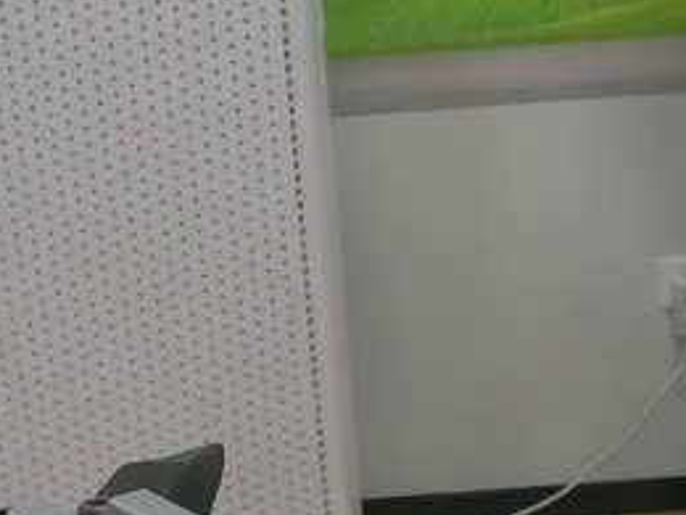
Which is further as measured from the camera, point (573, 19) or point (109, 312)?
point (573, 19)

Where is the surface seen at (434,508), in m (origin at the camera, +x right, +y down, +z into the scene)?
(0.150, 0.407, 1.696)

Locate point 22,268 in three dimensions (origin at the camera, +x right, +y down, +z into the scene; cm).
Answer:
(-32.4, 1.0, 108.1)

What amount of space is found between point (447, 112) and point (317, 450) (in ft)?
2.04

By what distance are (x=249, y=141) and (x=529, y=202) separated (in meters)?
0.65

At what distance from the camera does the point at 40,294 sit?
3.569ft

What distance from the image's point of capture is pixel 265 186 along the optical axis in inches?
41.40

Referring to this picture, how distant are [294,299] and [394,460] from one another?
685 mm

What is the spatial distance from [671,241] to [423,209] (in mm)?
386

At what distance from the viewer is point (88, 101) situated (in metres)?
1.04

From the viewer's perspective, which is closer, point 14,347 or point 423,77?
point 14,347

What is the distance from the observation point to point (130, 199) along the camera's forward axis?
1.06m

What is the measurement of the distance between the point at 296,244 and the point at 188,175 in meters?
0.13

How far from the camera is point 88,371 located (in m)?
1.11

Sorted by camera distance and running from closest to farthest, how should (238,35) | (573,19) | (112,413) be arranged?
(238,35)
(112,413)
(573,19)

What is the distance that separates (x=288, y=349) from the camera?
43.08 inches

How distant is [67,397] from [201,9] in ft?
1.40

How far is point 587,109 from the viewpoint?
1532 mm

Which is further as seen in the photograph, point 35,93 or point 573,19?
point 573,19

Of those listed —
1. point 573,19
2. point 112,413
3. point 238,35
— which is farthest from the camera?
point 573,19

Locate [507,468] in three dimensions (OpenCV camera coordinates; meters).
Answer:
(0.268, 0.342, 1.682)

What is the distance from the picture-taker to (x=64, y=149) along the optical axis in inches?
41.29

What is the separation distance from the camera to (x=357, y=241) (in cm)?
159.2
